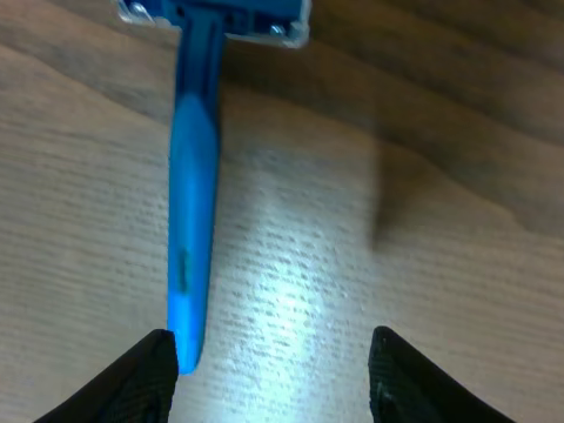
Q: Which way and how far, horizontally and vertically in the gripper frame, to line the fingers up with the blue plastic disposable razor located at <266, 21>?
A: It's 0.2 centimetres right and 7.3 centimetres up in the gripper's frame.
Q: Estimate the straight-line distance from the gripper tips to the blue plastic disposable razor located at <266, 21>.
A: Looks like 7.6 centimetres.
